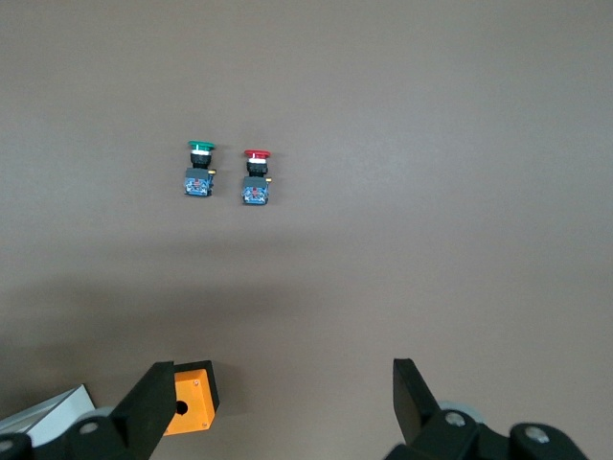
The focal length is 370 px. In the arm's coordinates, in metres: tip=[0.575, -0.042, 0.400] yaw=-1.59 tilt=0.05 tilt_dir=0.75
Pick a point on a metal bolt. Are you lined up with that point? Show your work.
Metal bolt: at (534, 433)
Where the gripper would land: (309, 249)
Gap right in the picture ≈ 0.071 m
Gap up in the picture ≈ 0.012 m (measured in the arm's xy plane; from this camera angle, the point appears below the landing spot)
Picture right, in the arm's axes = (cos(yaw), sin(yaw)) = (cos(-1.59), sin(-1.59)) = (-0.019, -1.000)
Picture up, in the arm's axes = (-sin(yaw), cos(yaw)) = (1.000, -0.019)
Move = gap right × picture right + gap up × picture up = 0.071 × (-0.019, -1.000) + 0.012 × (1.000, -0.019) = (0.011, -0.071) m
New position = tip + move = (0.575, -0.042) + (0.011, -0.071) = (0.586, -0.113) m
Distance to move = √(0.011² + (-0.071)²) = 0.072 m
Lined up (within 0.02 m)? 0.072 ≥ 0.02, so no
